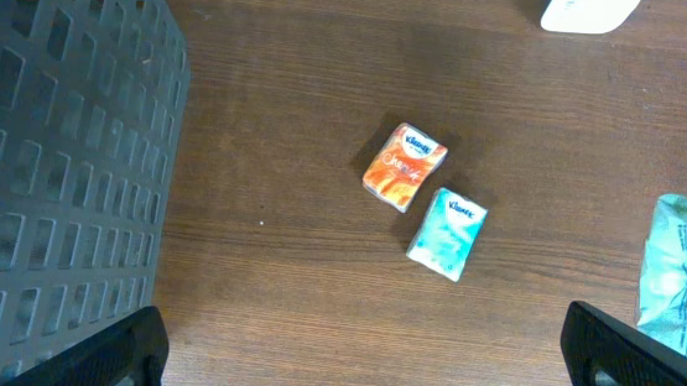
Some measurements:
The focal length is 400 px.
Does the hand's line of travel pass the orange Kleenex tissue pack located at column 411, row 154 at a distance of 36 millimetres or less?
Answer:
No.
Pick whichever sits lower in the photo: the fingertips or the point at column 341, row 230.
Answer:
The fingertips.
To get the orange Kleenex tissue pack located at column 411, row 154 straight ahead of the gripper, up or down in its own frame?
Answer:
Down.
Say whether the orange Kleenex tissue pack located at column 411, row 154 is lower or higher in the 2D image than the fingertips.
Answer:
Higher.
